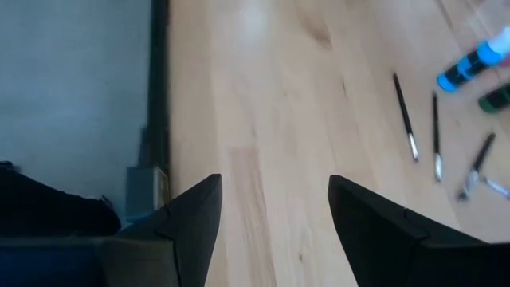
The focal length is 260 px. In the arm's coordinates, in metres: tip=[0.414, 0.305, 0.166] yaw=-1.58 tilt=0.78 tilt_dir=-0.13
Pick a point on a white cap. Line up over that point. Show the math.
White cap: at (498, 43)
Where the gripper would land: (242, 228)
Gap right in the picture ≈ 0.305 m
Gap up in the picture ≈ 0.215 m
Picture right, in the arm's axes = (cos(yaw), sin(yaw)) = (cos(-1.58), sin(-1.58)) = (-0.009, -1.000)
Picture up, in the arm's axes = (-sin(yaw), cos(yaw)) = (1.000, -0.009)
Move = gap right * picture right + gap up * picture up = 0.305 * (-0.009, -1.000) + 0.215 * (1.000, -0.009) = (0.212, -0.307) m
Goal = tip + move = (0.414, 0.305) + (0.212, -0.307) = (0.626, -0.002) m
Distance to move = sqrt(0.212^2 + (-0.307)^2) = 0.373 m
Lined up before the move (within 0.02 m)? 0.373 >= 0.02, so no
